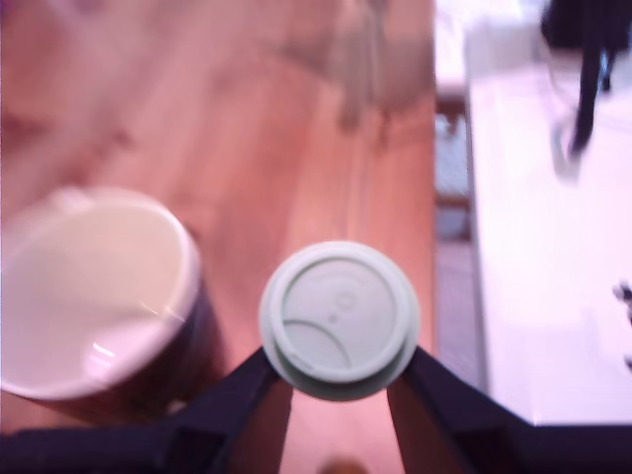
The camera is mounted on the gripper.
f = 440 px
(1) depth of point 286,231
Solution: Estimated at 26.7 cm.
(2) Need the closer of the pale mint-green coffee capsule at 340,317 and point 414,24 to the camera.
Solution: The pale mint-green coffee capsule at 340,317, by the look of it.
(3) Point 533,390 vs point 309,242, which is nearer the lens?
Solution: Point 533,390 sits closer.
